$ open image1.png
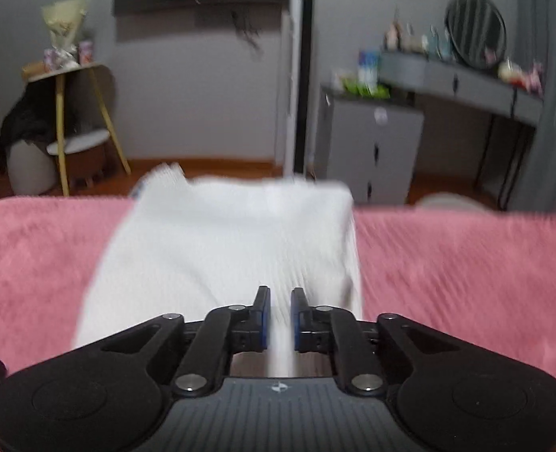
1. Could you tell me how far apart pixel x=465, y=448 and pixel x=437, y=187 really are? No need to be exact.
roughly 1.9 meters
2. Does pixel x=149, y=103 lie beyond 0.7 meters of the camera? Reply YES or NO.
YES
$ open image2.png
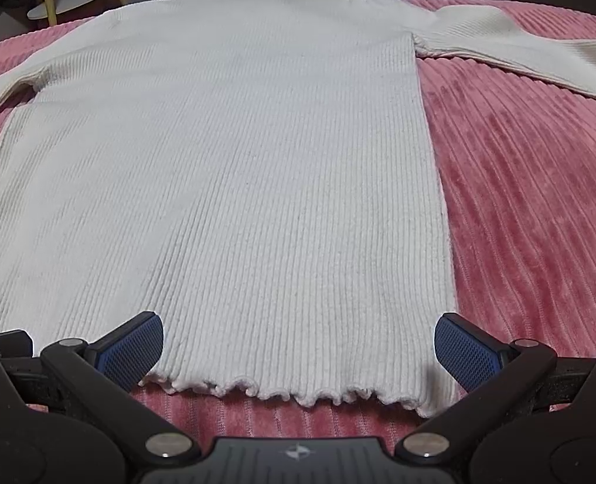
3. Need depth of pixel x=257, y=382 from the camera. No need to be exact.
0.2 meters, roughly.
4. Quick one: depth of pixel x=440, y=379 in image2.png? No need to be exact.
Estimated at 0.2 meters.
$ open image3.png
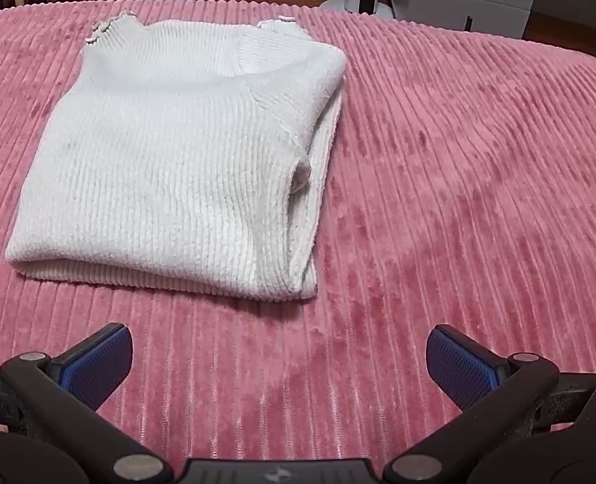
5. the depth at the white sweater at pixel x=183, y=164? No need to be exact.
About 0.3 meters.
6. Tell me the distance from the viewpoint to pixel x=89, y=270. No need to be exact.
Its depth is about 0.3 meters.
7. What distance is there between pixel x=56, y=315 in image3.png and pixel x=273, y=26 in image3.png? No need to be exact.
It's about 0.3 meters.
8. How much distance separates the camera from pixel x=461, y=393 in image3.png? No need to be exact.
Roughly 0.1 meters.
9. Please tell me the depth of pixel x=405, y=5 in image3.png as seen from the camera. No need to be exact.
It's roughly 1.3 meters from the lens.
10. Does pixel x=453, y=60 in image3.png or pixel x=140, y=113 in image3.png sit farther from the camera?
Probably pixel x=453, y=60 in image3.png.
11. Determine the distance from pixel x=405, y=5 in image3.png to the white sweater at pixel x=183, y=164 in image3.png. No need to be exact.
Estimated: 1.3 meters.
